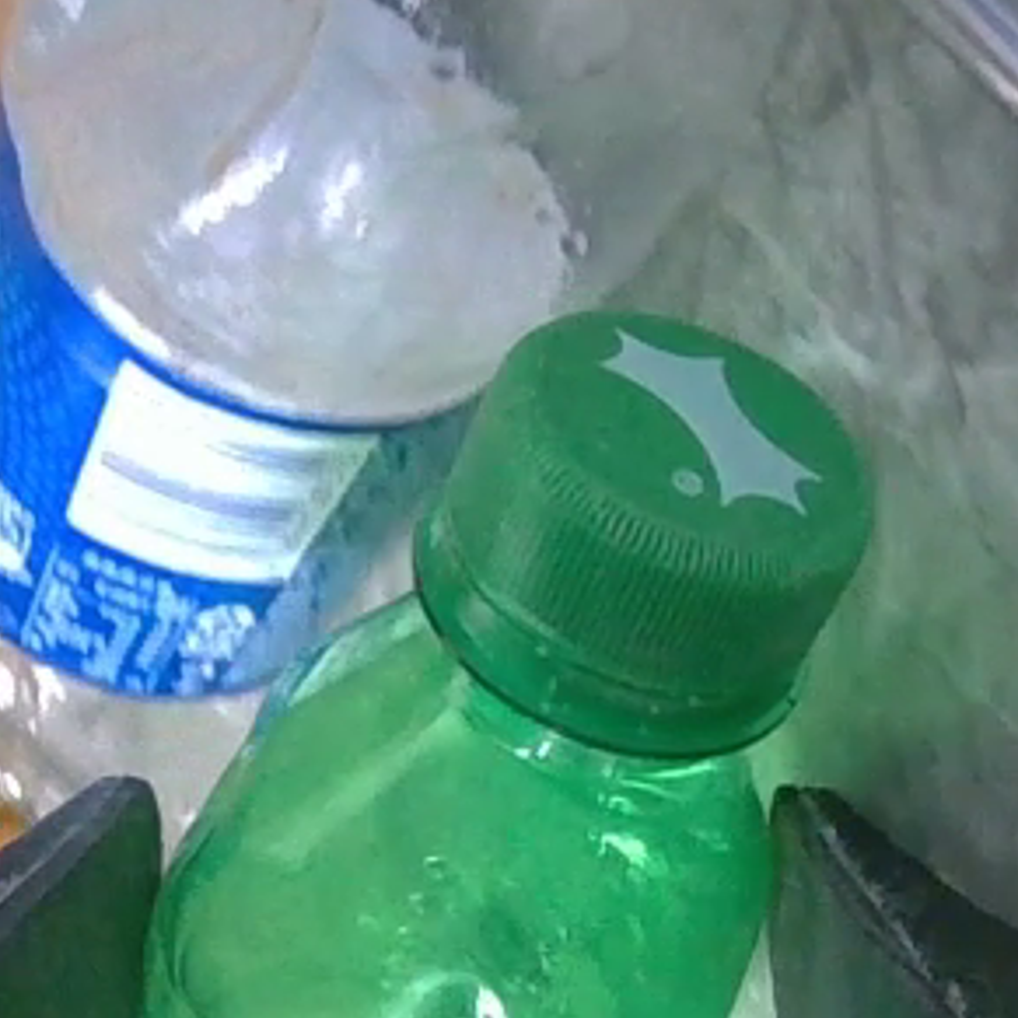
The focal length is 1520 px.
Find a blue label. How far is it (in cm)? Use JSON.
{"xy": [22, 418], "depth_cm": 15.2}
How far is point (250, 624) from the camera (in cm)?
17.0
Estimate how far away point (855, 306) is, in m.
0.13
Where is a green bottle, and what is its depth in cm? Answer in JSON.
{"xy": [460, 984], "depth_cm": 12.0}
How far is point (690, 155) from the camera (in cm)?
13.9
